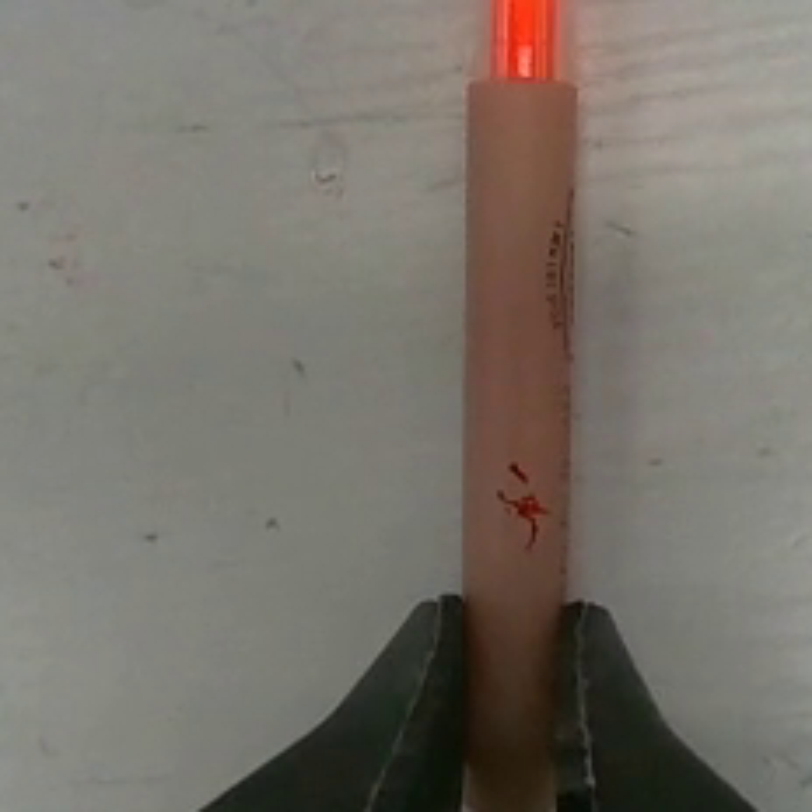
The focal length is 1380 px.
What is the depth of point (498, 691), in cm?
14.2
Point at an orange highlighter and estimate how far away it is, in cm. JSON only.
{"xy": [523, 103], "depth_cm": 13.1}
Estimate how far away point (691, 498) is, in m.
0.15
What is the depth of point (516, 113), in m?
0.13
